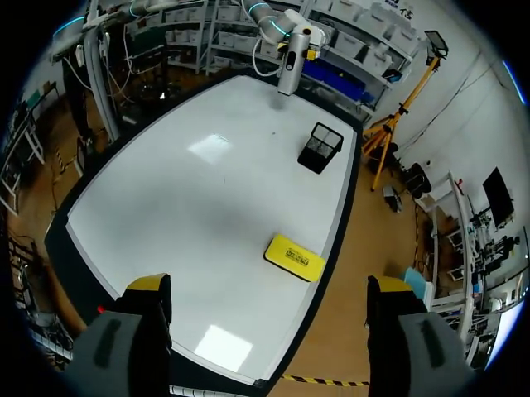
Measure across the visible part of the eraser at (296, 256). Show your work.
Actual size ≈ 5.2 cm
Edges: (288, 271), (302, 246)
Apparent size = √((302 − 288)² + (271 − 246)²) = 29 px
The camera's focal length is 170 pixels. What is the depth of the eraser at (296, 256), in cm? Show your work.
Distance from the camera = focal length × actual size ÷ apparent size = 170 × 5.2 ÷ 29 = 30.5 cm
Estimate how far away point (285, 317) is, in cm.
26.5
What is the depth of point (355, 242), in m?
1.32
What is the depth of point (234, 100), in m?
0.53
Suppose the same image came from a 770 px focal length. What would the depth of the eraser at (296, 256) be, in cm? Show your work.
Distance from the camera = focal length × actual size ÷ apparent size = 770 × 5.2 ÷ 29 = 138.1 cm
